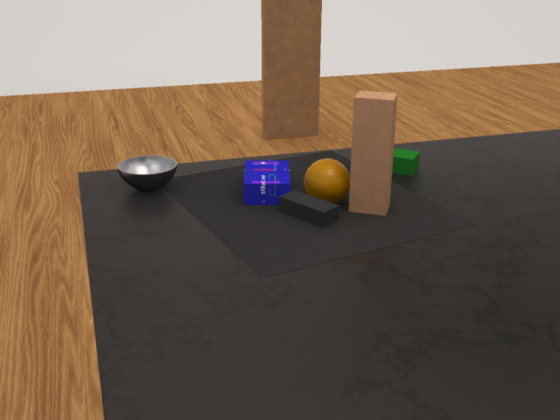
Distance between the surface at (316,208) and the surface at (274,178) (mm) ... 105 mm
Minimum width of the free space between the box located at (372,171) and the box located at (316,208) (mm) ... 35 mm
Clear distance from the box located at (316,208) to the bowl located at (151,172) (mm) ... 176 mm
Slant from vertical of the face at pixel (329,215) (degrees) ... 1 deg
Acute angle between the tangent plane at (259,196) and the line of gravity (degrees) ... 0 deg
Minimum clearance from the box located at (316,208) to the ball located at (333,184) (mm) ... 7 mm
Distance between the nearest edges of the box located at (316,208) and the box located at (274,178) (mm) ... 5 mm
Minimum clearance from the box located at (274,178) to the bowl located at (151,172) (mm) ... 103 mm
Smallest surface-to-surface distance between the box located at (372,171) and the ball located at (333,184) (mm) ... 4 mm
